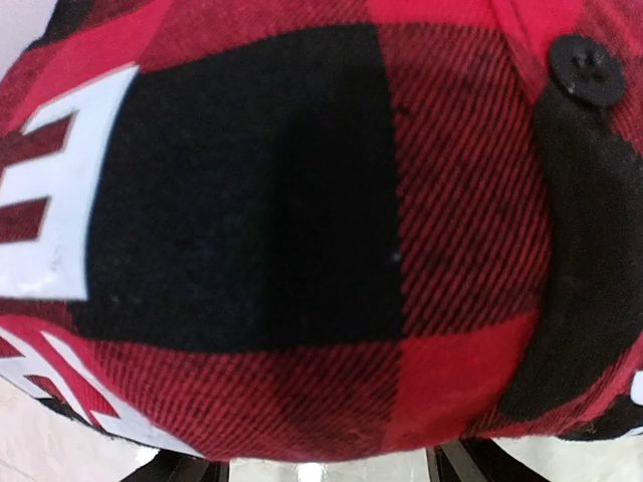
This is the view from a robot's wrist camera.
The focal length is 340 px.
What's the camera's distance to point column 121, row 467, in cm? Roughly 14.0 cm.
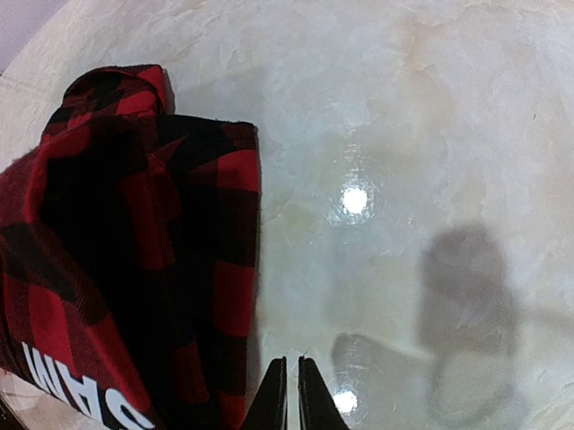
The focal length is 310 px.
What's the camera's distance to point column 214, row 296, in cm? Roughly 15.0 cm.
